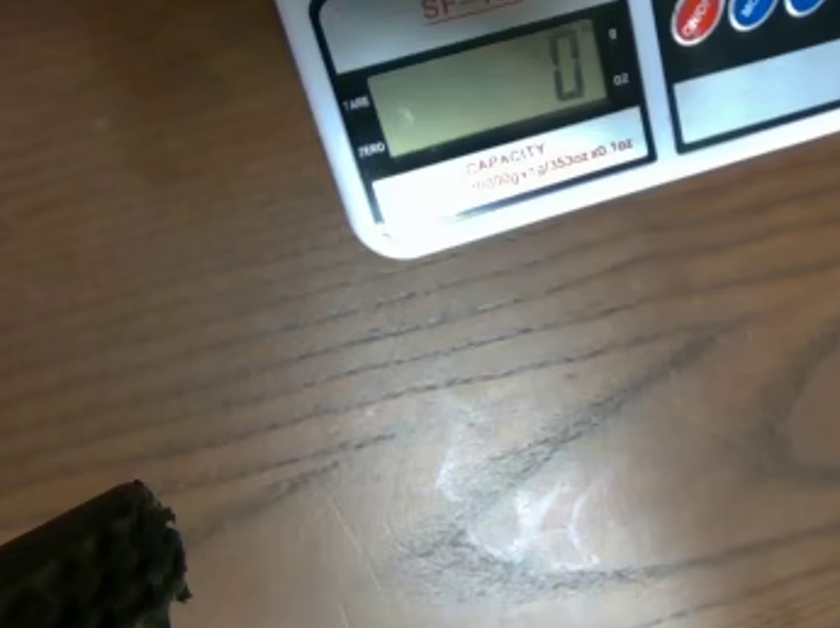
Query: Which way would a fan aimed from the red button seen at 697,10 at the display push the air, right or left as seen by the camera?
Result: Left.
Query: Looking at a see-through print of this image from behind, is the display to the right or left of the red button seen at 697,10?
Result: Right.
